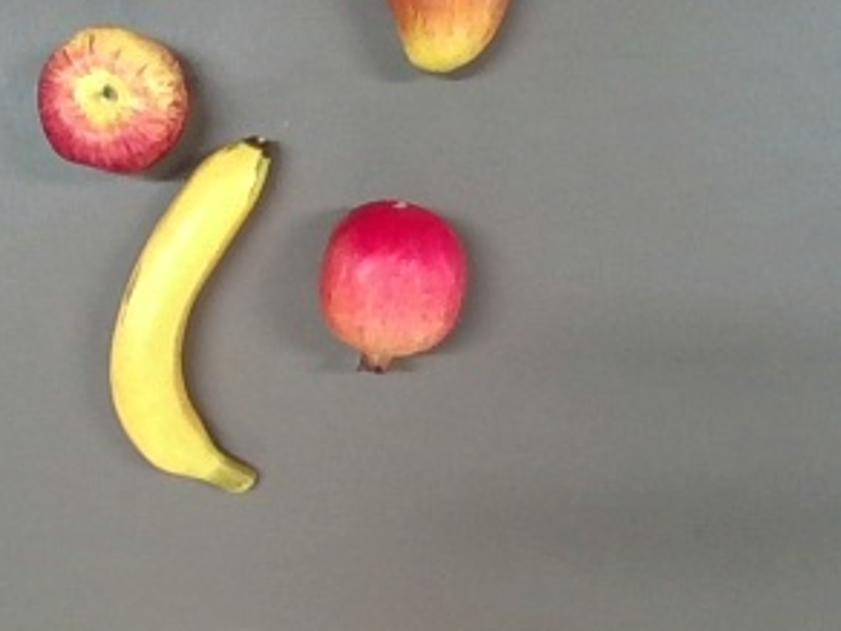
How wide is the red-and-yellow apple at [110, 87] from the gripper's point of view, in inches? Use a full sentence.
A gripper closing on the red-and-yellow apple at [110, 87] needs an opening of about 2.9 in.
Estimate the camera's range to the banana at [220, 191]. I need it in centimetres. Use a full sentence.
From the viewpoint of this photo, the banana at [220, 191] is 57.5 cm away.
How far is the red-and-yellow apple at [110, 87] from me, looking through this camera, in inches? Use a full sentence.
The camera sees the red-and-yellow apple at [110, 87] at a depth of 21.2 in.
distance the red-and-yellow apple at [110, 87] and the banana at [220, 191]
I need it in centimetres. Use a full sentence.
Measured in 3D, the distance from the red-and-yellow apple at [110, 87] to the banana at [220, 191] is 7.5 cm.
